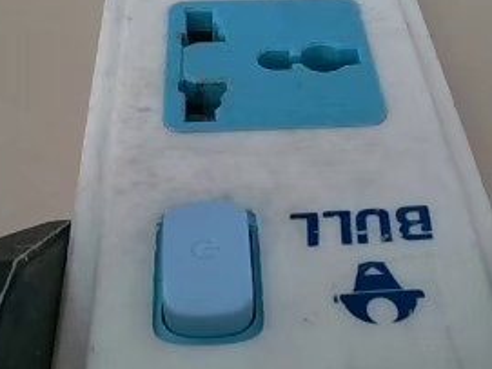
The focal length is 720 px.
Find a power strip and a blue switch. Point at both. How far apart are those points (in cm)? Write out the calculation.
Power strip: pixel (296, 329), depth: about 7.8 cm
Blue switch: pixel (207, 293), depth: about 7.9 cm
Difference across the image: about 1.0 cm
Depth difference = 7.9 - 7.8 = 0.1 cm
Straight-line distance = sqrt(difference across the image^2 + depth difference^2) = sqrt(1.0^2 + 0.1^2) = 1.0 cm
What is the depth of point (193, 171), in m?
0.095
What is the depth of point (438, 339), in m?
0.077
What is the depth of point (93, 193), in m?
0.094
